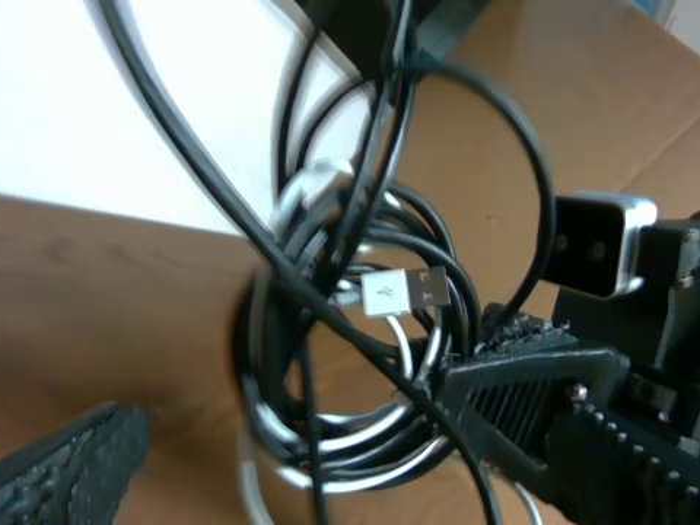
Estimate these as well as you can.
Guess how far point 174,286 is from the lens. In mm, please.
655 millimeters
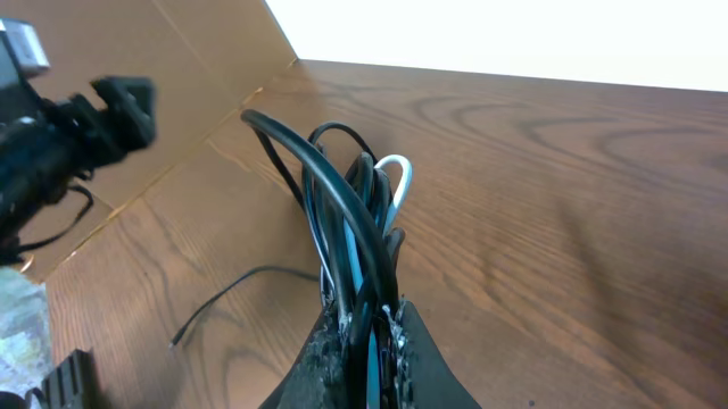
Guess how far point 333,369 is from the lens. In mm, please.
65 millimeters
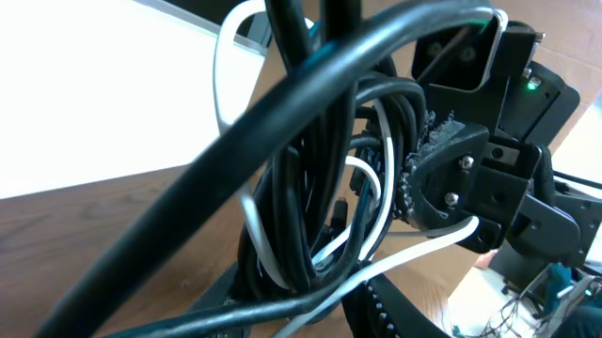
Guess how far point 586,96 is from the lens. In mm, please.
670 millimeters
